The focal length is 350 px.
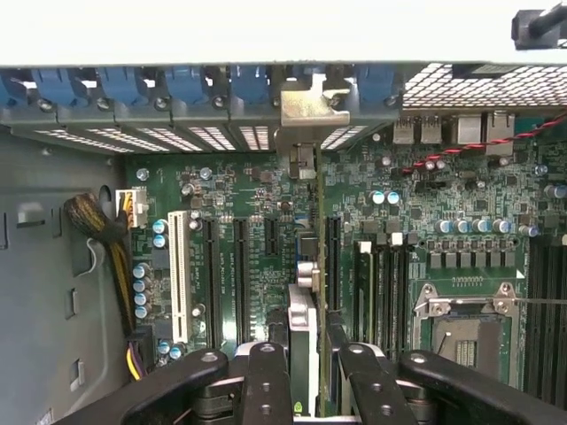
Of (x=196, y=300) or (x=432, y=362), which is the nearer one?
(x=432, y=362)

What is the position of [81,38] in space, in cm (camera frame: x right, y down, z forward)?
(-4.6, -4.1, 7.9)

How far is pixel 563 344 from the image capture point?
0.809ft

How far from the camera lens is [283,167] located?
233 mm

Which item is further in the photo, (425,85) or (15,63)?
(425,85)

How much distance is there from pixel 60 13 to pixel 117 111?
0.146 ft

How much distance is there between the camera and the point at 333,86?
123mm

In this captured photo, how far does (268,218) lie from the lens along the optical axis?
0.229 metres

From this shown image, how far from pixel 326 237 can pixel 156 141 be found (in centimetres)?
12.2

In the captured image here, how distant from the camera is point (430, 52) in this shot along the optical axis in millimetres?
83

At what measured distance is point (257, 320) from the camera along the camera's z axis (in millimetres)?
238

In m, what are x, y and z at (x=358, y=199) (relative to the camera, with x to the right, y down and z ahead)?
(0.051, -0.012, 0.235)

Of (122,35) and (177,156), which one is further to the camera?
(177,156)

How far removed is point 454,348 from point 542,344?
6.4 centimetres

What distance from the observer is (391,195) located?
228 millimetres

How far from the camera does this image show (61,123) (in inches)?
4.83

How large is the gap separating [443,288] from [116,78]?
0.231 meters

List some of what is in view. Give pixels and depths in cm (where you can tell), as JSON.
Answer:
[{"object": "blue clips", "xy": [187, 84], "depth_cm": 11.0}, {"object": "motherboard", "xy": [425, 204], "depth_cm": 23.7}, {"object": "gpu", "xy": [306, 320]}]
